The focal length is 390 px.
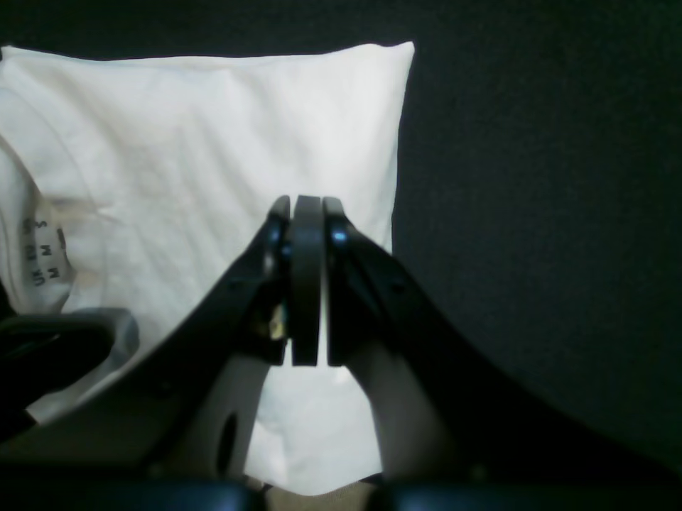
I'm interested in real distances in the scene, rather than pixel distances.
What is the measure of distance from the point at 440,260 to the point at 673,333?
120 mm

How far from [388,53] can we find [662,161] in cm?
13.8

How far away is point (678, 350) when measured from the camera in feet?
0.678

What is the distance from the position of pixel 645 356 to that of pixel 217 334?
9.04 inches

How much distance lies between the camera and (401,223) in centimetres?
20.9

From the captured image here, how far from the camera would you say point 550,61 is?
0.617 ft

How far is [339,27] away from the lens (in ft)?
0.636

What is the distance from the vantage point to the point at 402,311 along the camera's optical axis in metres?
0.075

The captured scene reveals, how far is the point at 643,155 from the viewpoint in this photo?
0.629 feet

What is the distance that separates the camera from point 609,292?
0.672 ft

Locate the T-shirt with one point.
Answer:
(179,141)

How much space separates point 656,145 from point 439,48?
110mm

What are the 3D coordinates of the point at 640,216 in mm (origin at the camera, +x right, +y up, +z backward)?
(144, 19, -197)

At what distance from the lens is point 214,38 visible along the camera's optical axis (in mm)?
199

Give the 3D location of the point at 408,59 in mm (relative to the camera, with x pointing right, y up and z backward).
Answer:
(32, 95, -192)
